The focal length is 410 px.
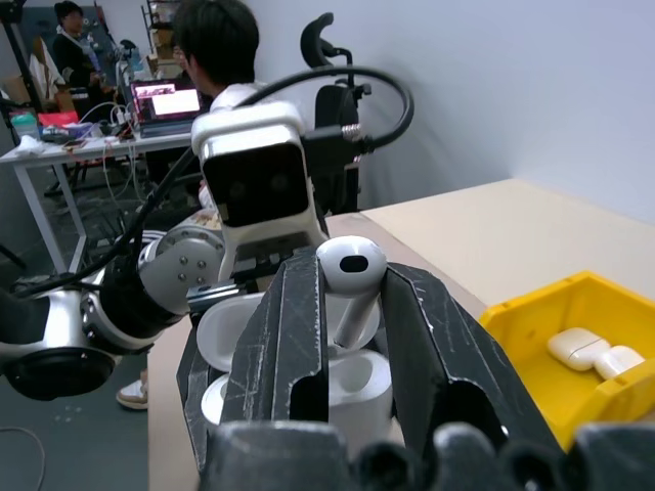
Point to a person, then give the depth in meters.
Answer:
(214, 46), 0.939 meters

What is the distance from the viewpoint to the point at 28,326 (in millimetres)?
280

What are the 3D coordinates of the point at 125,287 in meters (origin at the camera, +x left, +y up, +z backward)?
(0.137, -0.031, -0.278)

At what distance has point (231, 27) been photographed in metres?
0.930

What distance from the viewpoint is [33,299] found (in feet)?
0.965

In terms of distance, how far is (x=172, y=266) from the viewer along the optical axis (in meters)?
0.267

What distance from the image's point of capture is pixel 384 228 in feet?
2.291

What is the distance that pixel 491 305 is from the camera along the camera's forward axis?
0.477 m

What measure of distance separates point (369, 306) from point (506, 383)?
5.3 centimetres

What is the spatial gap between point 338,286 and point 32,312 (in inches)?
11.35

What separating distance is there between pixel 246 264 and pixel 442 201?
69.0 centimetres

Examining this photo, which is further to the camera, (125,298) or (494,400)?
(125,298)

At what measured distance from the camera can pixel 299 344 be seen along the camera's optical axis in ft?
0.205

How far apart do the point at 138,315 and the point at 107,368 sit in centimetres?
5.8

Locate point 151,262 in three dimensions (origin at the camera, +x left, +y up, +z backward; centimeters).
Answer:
(11.5, -1.3, -27.0)

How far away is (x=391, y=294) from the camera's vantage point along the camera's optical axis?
8.8 cm

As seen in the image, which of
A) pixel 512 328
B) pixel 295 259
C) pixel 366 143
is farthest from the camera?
pixel 512 328

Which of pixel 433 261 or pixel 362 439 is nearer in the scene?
pixel 362 439
